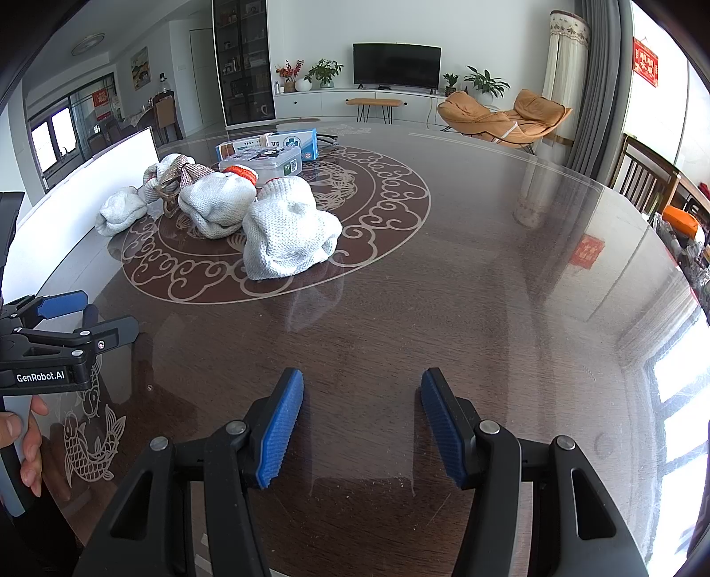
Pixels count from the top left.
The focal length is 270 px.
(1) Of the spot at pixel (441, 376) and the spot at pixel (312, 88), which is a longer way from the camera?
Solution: The farther one is the spot at pixel (312, 88).
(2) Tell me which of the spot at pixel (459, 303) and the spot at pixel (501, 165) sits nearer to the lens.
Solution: I'd say the spot at pixel (459, 303).
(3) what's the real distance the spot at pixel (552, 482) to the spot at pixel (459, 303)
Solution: Close to 12.5 cm.
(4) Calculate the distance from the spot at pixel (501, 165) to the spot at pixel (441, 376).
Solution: Somewhere around 39.0 cm.
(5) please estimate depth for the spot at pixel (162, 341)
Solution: Somewhere near 14.3 cm.
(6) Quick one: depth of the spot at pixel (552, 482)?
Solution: The camera is 5.0 cm from the spot at pixel (552, 482).
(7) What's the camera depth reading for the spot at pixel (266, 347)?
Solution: It's roughly 14.3 cm from the lens.
